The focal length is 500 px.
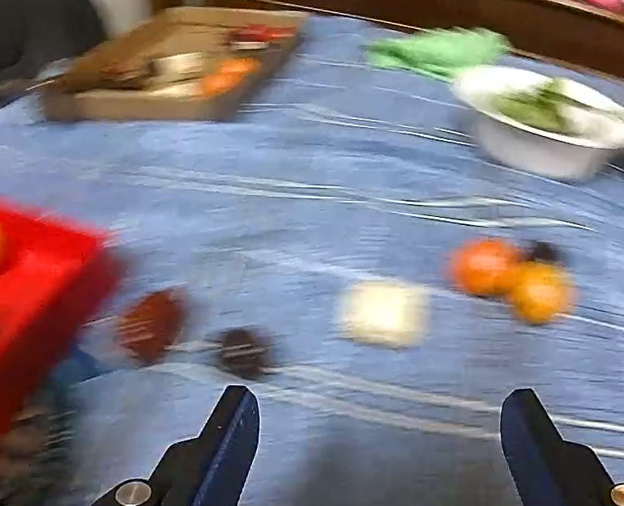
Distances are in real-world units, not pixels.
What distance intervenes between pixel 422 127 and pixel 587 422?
0.996ft

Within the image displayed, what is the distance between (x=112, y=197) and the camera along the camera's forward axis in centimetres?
34.1

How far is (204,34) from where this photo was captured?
0.63 meters

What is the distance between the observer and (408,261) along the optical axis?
0.28 meters

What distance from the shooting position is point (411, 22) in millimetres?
832

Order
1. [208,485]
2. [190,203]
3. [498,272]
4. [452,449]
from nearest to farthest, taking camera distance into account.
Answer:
[208,485] < [452,449] < [498,272] < [190,203]

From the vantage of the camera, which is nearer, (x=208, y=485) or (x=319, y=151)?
(x=208, y=485)

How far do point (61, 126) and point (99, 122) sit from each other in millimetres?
44

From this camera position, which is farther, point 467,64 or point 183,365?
point 467,64

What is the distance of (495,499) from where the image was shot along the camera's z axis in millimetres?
171

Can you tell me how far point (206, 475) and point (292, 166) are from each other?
30.4 cm

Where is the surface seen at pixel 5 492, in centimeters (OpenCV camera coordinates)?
(-13.8, 10.1, 16.9)

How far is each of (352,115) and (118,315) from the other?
285 mm

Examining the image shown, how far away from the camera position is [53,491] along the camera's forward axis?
17.3cm

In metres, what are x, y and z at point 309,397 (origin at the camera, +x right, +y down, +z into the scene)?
(-0.002, 0.064, 0.214)

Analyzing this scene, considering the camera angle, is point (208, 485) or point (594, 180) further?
point (594, 180)

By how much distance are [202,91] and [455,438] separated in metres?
0.36

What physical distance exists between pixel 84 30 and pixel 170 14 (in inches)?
28.91

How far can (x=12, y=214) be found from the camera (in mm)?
278

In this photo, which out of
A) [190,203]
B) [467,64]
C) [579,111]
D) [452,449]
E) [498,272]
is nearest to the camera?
[452,449]

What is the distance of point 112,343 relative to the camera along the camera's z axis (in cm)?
23.7

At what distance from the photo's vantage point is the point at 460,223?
1.010 feet

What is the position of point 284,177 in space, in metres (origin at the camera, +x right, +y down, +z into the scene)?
(-0.021, -0.054, 0.355)
